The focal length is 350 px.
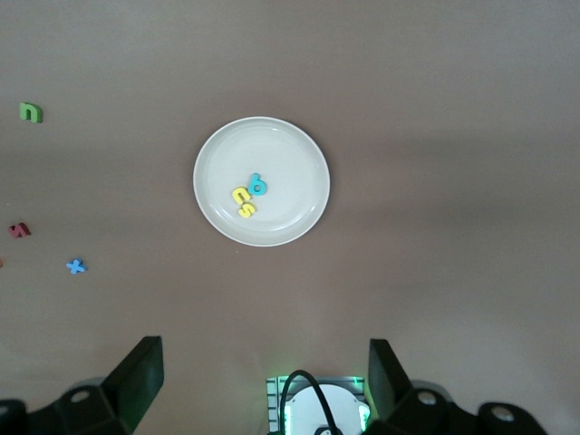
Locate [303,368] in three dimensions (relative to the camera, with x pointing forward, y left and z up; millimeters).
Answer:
(682, -21, -292)

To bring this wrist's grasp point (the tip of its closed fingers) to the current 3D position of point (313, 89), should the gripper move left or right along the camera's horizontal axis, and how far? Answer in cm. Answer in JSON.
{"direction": "right", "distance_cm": 3.9}

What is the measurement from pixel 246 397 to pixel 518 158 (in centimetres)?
65.8

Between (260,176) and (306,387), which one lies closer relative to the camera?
(260,176)

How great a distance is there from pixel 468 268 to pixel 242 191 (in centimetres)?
39.5

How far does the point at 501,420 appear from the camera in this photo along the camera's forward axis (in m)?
0.093

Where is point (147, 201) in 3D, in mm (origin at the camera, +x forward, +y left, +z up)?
(550, 228, 27)

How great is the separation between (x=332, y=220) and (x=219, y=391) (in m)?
0.435

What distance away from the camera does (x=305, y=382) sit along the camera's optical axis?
0.697m

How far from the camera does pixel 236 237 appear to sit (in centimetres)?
55.3

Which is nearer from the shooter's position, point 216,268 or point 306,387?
point 216,268

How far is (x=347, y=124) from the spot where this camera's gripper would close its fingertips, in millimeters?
396

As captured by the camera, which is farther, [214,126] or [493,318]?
[493,318]

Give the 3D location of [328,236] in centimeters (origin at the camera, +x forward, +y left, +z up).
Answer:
(56.8, -5.8, -2.8)

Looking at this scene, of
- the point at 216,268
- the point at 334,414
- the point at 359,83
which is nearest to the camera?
the point at 359,83

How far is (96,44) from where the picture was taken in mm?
462

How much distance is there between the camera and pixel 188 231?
570 mm

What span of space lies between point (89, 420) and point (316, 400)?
647 mm

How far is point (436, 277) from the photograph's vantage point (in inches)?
23.43

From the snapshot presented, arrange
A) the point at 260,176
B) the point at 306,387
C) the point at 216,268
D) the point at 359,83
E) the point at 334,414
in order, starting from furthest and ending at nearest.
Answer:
the point at 306,387, the point at 334,414, the point at 216,268, the point at 260,176, the point at 359,83

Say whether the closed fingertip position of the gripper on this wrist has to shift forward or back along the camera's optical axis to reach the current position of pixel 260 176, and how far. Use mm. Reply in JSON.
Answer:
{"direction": "forward", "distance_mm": 361}

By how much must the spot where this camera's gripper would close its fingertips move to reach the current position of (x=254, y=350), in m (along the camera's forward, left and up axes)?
(0.503, 0.062, -0.191)

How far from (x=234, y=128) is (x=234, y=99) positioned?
0.132 feet

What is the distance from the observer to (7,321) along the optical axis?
0.649 metres

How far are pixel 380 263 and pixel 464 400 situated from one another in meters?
0.379

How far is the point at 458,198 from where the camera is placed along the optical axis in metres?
0.538

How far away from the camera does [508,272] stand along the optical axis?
58.8 centimetres
